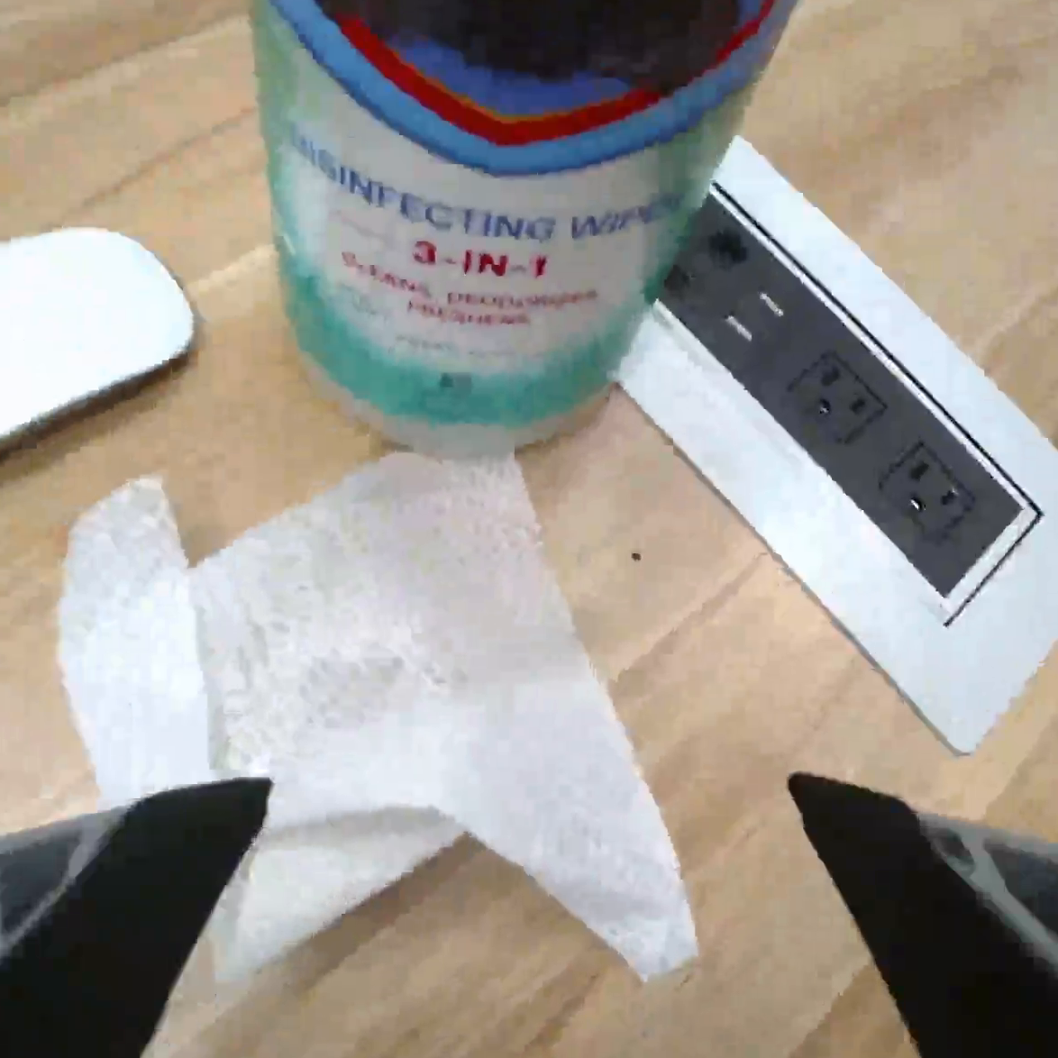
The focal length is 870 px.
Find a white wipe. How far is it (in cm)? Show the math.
Location: (395, 666)
Endpoints: (91, 759), (612, 706)
Size in pixels = √((612 - 91)² + (759 - 706)²) = 524 px
Real size ≈ 12.8 cm
Depth = focal length · real size / size in pixels = 870 · 12.8 / 524 = 21.3 cm
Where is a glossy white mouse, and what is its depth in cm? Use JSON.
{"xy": [34, 324], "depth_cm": 22.5}
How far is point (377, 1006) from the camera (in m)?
0.19
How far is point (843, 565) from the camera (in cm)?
26.3
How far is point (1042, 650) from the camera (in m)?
0.27
